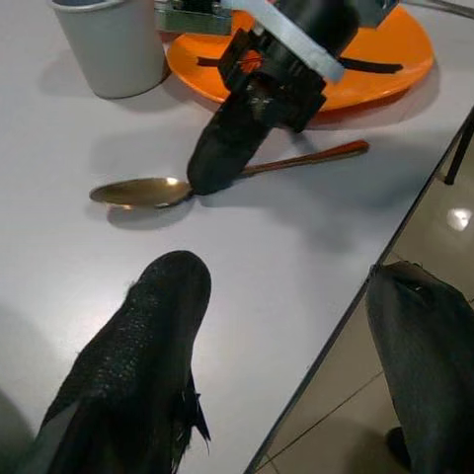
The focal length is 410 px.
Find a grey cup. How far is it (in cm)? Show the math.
Pixel: (116, 44)
Endpoints: (73, 52), (159, 34)
Span in the image = √((159 - 73)² + (52 - 34)²) = 88 px
True span ≈ 7.3 cm
Distance from the camera = focal length × true span / span in the image = 410 × 7.3 / 88 = 34.0 cm
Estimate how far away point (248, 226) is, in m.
0.262
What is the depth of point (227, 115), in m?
0.238
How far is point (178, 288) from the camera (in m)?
0.078
